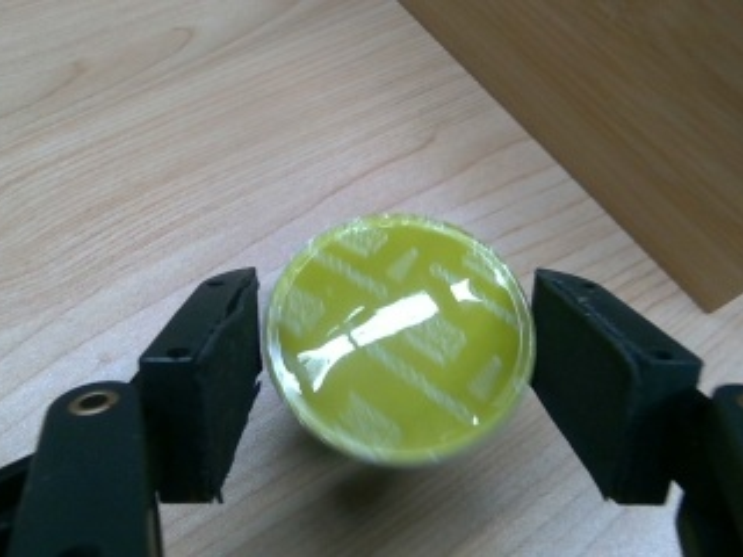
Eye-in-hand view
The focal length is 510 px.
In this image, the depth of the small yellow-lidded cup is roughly 8 cm.
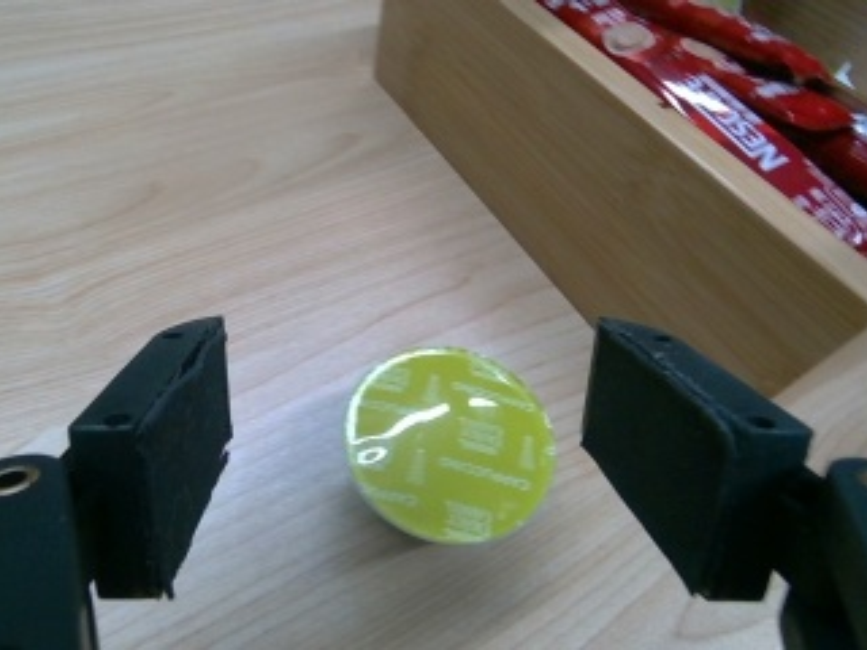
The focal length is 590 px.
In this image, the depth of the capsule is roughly 14 cm.
